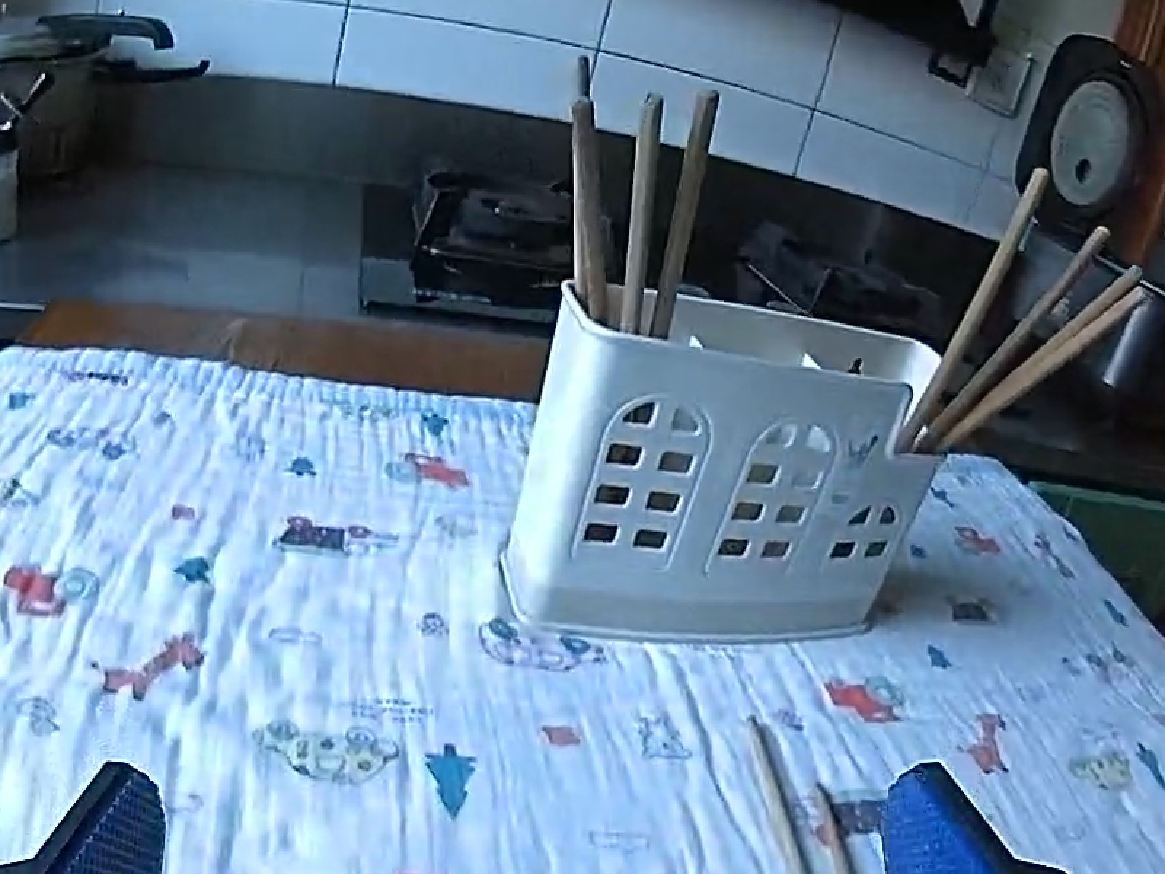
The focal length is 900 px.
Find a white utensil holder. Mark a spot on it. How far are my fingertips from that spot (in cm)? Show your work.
Where the fingertips would meet: pixel (523, 753), depth: about 13.1 cm
White utensil holder: pixel (712, 481), depth: about 36.9 cm
Ahead = object depth - fingertip depth = 36.9 - 13.1 = 23.8 cm
Right of the fingertips: about 7.8 cm
Down from the fingertips: about -5.0 cm
Total distance = sqrt(ahead^2 + right^2 + down^2) = sqrt(23.8^2 + 7.8^2 + (-5.0)^2) = 25.5 cm
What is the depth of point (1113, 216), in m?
1.139
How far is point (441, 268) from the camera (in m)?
0.835
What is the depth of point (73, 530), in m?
0.385
